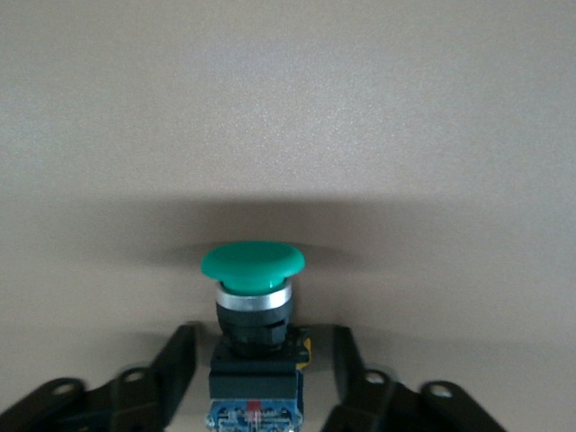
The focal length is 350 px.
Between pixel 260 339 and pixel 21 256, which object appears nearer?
pixel 260 339

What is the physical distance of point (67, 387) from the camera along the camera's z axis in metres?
0.106

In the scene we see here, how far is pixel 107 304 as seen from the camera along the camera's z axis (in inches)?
6.18

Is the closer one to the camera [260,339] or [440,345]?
[260,339]

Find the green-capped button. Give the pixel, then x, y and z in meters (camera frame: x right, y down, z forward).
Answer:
[253, 261], at (-0.014, 0.016, 0.129)

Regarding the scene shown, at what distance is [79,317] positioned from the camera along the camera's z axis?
15.8cm

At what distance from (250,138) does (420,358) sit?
121 mm

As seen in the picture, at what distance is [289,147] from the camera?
14.5cm

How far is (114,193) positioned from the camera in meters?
0.151

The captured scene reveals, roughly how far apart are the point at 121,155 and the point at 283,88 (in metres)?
0.074

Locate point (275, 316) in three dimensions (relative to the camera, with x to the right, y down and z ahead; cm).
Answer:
(-0.5, 3.6, 12.7)

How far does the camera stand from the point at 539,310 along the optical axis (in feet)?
0.486

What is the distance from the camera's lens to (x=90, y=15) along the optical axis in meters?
0.142

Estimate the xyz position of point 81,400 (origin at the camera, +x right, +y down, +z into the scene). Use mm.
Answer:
(-62, 54, 102)

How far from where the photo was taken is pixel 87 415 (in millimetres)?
99

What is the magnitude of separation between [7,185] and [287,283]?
13.2 cm

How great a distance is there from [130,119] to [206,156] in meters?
0.036
